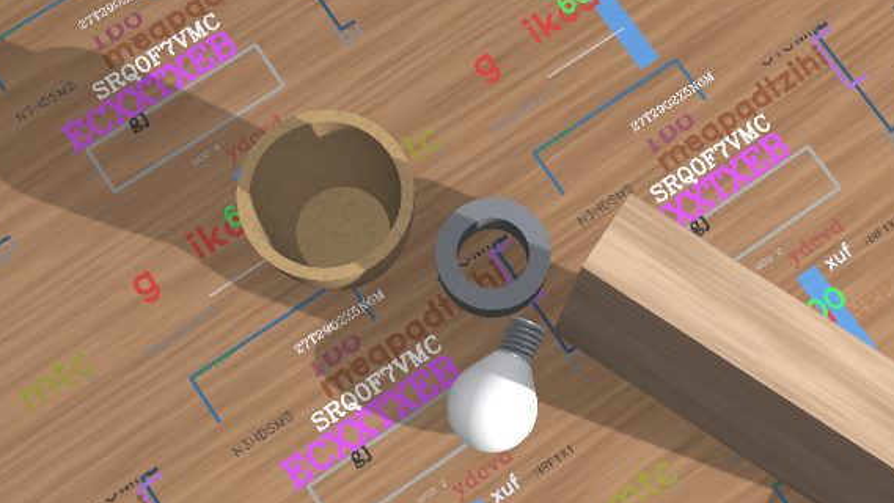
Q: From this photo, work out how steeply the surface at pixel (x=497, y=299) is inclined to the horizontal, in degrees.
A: 1°
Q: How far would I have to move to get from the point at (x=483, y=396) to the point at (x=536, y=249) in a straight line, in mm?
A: 74 mm
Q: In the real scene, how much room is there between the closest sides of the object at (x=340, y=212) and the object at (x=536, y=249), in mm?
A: 13 mm
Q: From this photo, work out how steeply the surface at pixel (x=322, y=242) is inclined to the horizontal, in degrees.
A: 0°
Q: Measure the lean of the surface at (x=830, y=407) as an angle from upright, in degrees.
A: 90°
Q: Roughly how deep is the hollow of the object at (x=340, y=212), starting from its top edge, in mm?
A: 59 mm
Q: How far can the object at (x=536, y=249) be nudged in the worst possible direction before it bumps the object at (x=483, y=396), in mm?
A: 4 mm
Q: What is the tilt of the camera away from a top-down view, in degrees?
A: 14°
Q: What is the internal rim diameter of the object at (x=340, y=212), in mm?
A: 60 mm
